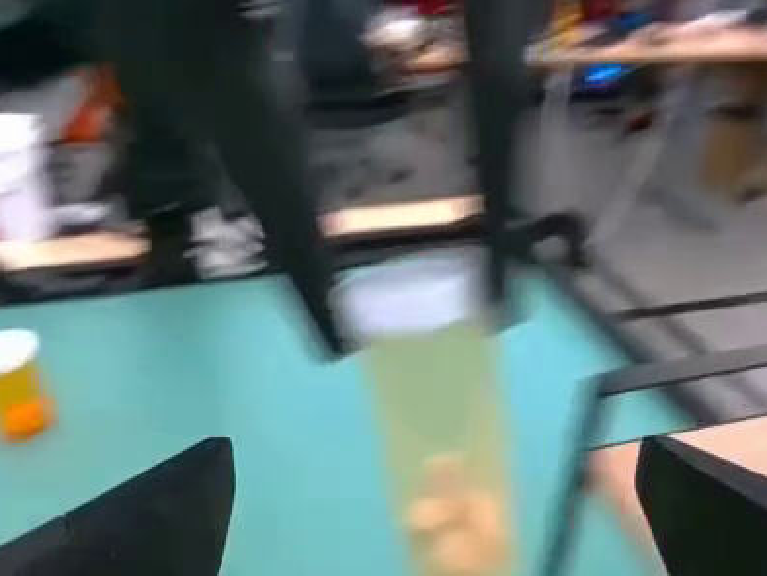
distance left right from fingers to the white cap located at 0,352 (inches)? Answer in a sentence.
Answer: To line the gripper up with the white cap located at 0,352, it needs to move 10.6 inches to the left.
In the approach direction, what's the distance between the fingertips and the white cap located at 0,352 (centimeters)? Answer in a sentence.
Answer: The white cap located at 0,352 lies ahead of the gripper tips, along the gripper axis, by 31.2 centimeters.
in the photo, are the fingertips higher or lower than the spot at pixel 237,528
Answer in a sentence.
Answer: In the photo, the fingertips appear higher than the spot at pixel 237,528.
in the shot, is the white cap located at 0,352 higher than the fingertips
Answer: Yes.
